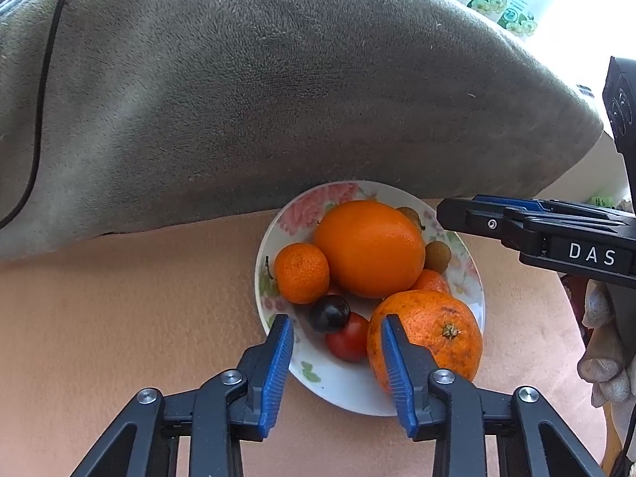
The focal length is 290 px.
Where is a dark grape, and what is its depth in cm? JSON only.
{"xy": [329, 312], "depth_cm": 16.4}
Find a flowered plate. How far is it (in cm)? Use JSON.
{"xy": [344, 394], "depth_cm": 15.3}
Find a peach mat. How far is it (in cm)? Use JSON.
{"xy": [108, 312], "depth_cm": 14.9}
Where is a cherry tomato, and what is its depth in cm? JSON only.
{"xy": [348, 342], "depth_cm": 17.1}
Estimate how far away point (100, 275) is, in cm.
15.6
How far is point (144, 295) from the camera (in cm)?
16.4
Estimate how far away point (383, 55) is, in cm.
11.7
